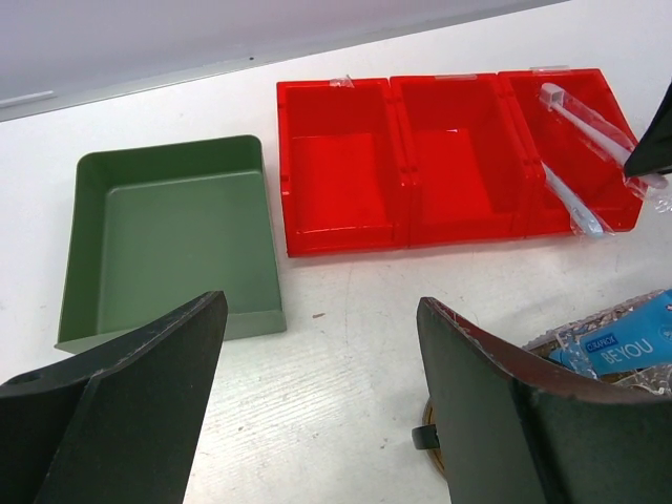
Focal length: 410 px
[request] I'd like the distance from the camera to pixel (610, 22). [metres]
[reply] 0.611 meters.
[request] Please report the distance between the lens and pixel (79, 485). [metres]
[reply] 0.070 meters.
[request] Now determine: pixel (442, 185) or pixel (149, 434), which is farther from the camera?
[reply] Pixel (442, 185).
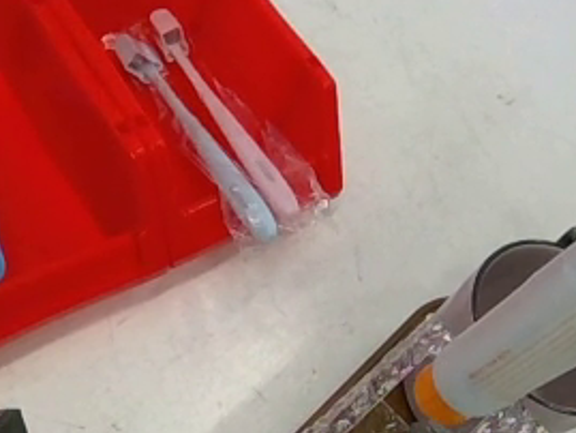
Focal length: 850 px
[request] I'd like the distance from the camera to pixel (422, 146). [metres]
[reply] 0.577 meters.
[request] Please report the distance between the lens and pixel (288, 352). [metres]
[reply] 0.461 meters.
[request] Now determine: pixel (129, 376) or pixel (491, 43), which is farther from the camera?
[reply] Pixel (491, 43).
